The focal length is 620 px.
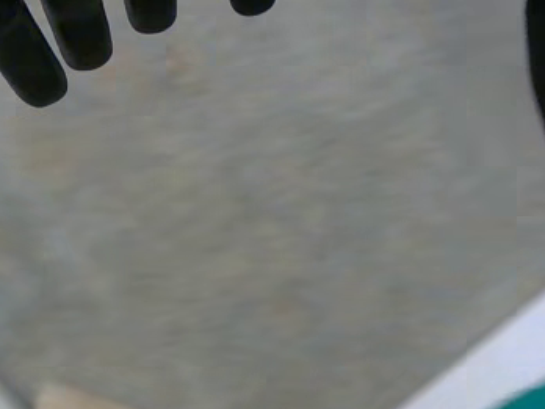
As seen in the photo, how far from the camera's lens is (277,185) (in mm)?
599

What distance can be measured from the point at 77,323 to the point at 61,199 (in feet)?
0.392

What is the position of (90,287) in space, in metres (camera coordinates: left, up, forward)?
(0.175, -0.080, 0.583)

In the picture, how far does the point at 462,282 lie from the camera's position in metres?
0.628

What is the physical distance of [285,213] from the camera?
1.973ft

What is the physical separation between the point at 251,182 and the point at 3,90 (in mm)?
242

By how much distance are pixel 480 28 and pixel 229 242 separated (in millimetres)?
322

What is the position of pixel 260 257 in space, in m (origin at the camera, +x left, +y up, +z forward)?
(0.012, -0.053, 0.601)

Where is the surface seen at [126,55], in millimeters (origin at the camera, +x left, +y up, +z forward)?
(135, 136, 574)

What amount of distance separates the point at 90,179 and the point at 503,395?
0.424 meters

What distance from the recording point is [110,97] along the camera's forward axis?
57.5 centimetres

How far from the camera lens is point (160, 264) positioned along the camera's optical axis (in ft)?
1.935

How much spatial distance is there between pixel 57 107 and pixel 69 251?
0.134 meters

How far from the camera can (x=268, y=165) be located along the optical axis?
1.958 feet

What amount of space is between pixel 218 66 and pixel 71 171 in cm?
16.9

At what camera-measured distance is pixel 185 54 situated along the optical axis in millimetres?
581

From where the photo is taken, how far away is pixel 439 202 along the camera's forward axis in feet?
2.034

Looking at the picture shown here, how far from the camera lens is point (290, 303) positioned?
0.607 meters
